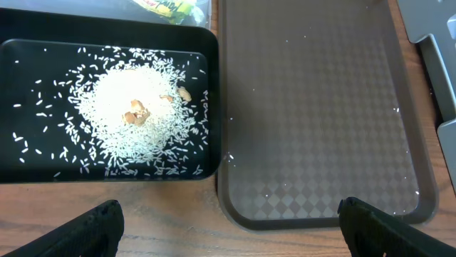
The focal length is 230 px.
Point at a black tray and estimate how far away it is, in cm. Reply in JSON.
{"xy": [35, 31], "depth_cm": 27.6}
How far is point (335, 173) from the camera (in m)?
0.307
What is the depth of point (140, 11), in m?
0.300
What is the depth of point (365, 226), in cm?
7.7
